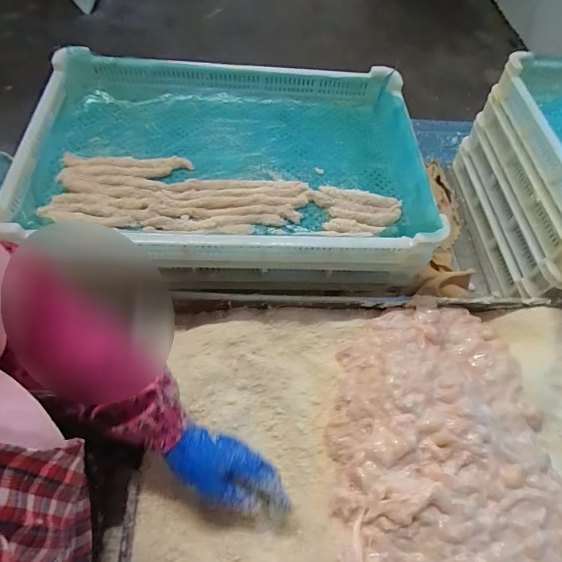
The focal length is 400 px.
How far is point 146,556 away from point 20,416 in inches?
9.42

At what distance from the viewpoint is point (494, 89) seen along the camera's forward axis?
711 millimetres

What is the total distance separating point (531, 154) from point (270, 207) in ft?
1.395

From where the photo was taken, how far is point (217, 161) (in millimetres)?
644

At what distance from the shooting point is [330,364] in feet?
1.866

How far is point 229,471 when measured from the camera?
418 mm

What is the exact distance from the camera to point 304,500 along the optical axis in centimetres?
48.5

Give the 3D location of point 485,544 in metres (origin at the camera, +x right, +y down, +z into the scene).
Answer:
(0.217, 0.280, 0.429)

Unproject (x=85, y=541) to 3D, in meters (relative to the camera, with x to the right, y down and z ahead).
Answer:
(-0.196, 0.261, 0.404)

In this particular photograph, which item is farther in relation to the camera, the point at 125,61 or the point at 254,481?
the point at 125,61

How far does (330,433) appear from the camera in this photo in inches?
20.20

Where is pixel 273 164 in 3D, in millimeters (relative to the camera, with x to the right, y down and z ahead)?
(-12, -187, 638)

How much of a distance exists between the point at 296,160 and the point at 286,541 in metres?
0.534

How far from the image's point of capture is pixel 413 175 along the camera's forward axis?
62.0cm

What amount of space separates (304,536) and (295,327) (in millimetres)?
257

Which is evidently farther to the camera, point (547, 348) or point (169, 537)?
point (547, 348)

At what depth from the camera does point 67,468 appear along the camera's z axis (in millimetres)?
300

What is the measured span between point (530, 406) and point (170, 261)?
50.7cm

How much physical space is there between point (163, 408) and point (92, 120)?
20.55 inches

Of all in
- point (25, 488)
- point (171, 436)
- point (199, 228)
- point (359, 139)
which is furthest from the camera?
point (359, 139)

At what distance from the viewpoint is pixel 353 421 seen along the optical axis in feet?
1.666

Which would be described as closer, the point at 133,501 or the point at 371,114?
the point at 133,501

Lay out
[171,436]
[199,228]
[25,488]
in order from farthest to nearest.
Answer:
[199,228]
[171,436]
[25,488]
